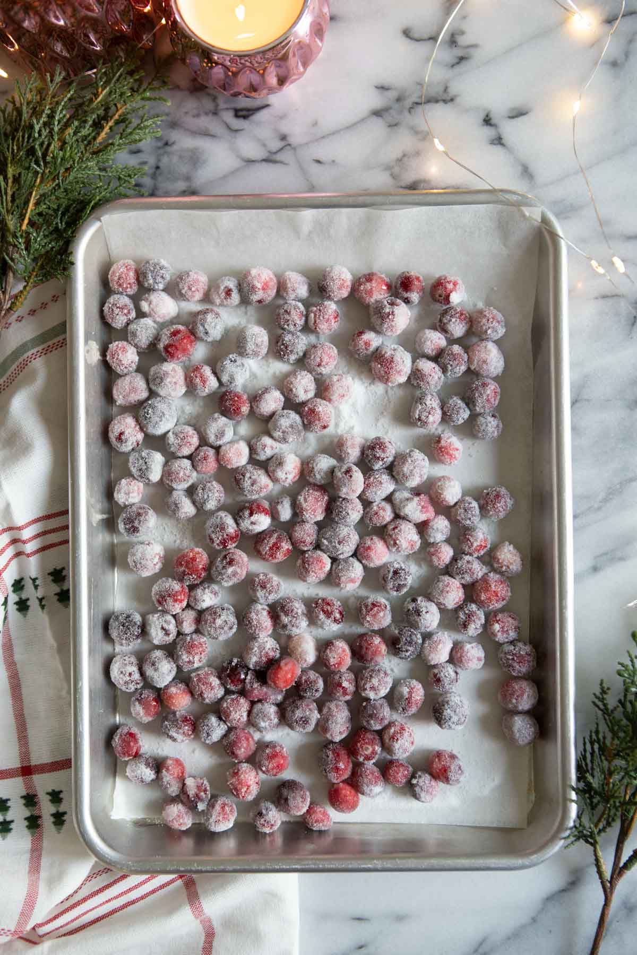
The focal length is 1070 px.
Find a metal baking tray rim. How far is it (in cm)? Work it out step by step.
Pixel: (560, 543)
Opposite edges: (311, 867), (340, 194)
Apparent span = sqrt((340 - 311)^2 + (867 - 194)^2) = 674 px
Physical span ≈ 32.7 cm
Depth = focal length * physical span / apparent span = 1070 * 32.7 / 674 = 51.9 cm
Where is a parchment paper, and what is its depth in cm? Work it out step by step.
Pixel: (367, 411)
Opposite edges: (343, 211), (386, 817)
Apparent span = sqrt((386 - 343)^2 + (817 - 211)^2) = 608 px
Physical span ≈ 30.5 cm
Depth = focal length * physical span / apparent span = 1070 * 30.5 / 608 = 53.7 cm
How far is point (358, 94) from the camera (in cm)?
54.4
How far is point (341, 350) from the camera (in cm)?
54.2
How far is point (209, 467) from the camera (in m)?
0.533
